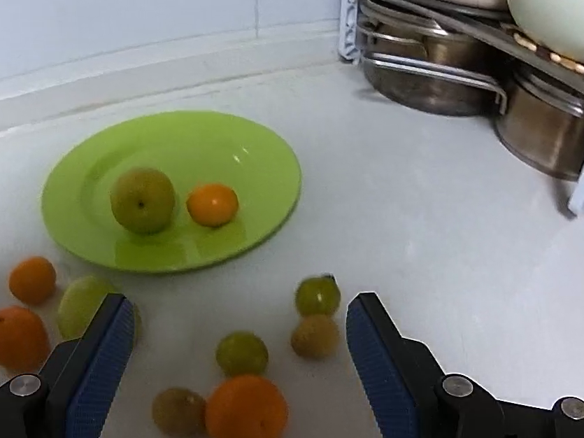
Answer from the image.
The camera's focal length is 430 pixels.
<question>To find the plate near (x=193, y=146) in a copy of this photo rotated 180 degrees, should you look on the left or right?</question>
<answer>Right</answer>
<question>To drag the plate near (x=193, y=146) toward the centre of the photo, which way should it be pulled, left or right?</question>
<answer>Right</answer>
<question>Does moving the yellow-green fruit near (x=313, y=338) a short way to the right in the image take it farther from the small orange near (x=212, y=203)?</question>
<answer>Yes</answer>
